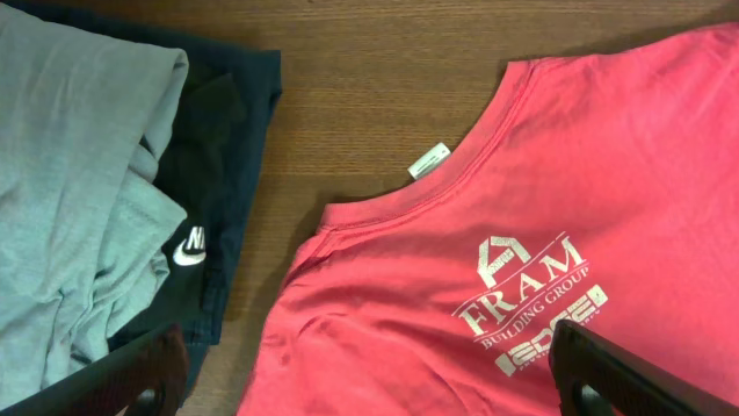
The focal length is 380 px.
[request] What's the distance from my viewpoint to the point at column 252, row 55? A rough figure will do.
[reply] 10 in
[request] Measure how far the point at column 160, row 251 and the point at column 239, row 50 are from each other. A rough figure will do.
[reply] 5 in
[request] Seen from the camera, which is farther off, the point at column 239, row 50 or the point at column 415, row 183?
[reply] The point at column 415, row 183
[request] Relative to the camera, is the point at column 231, row 375 nearer than the point at column 87, row 251?
[reply] No
